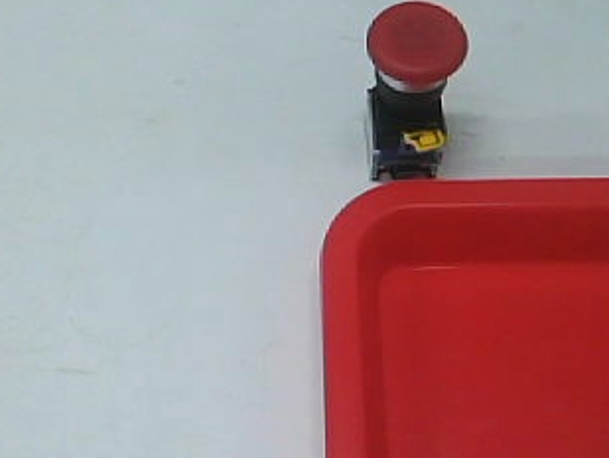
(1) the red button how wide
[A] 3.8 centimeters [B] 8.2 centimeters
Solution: A
